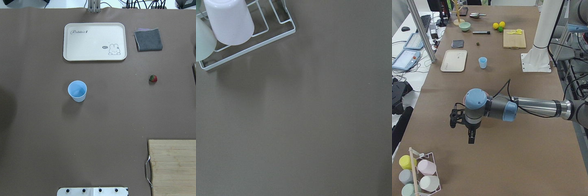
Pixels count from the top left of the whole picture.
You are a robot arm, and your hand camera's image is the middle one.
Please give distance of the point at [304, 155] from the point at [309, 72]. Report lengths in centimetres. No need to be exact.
Approx. 18cm

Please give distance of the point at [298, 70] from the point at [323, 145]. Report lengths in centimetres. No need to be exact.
Approx. 17cm

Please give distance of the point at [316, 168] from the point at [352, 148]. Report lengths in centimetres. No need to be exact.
Approx. 9cm

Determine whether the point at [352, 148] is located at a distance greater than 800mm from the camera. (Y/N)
N

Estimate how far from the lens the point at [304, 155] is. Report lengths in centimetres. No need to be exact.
Approx. 39cm

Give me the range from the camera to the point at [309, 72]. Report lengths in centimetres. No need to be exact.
Approx. 42cm

